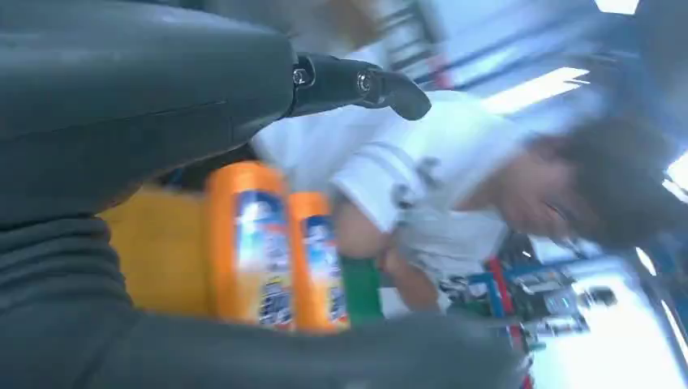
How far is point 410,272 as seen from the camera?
0.85 metres
